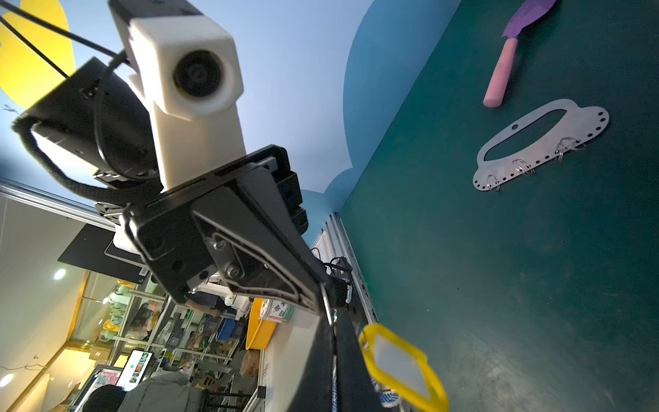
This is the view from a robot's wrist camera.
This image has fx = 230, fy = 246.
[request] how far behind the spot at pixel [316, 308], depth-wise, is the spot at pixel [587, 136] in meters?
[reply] Approx. 0.152 m
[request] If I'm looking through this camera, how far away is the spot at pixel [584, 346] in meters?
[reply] Approx. 0.202 m
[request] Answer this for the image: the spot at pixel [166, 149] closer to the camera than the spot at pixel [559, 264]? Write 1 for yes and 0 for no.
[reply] 1
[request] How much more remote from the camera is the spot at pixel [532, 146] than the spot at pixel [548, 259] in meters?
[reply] Approx. 0.058 m
